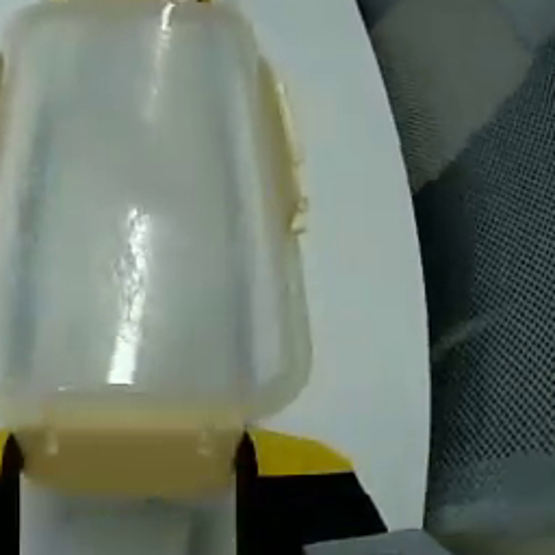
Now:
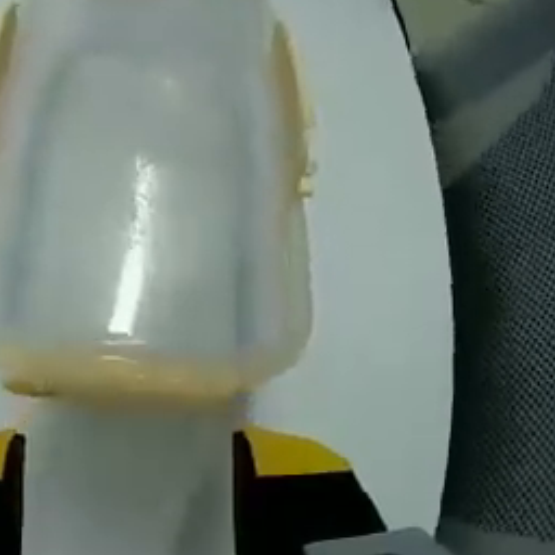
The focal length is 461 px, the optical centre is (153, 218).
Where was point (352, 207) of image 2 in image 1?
[309, 66]
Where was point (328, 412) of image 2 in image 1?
[308, 185]
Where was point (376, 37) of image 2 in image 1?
out of view
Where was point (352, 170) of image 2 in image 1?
[308, 46]
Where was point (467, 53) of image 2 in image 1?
out of view
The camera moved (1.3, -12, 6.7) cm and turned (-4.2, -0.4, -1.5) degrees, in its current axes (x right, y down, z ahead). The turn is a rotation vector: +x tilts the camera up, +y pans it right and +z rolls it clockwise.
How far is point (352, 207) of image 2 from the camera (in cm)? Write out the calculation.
In image 1: (309, 66)
Lens distortion: too large to triangulate
Depth by eye ≈ 22.1 cm
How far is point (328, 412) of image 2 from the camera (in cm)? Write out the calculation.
In image 1: (308, 185)
Lens distortion: too large to triangulate
Depth by eye ≈ 17.8 cm
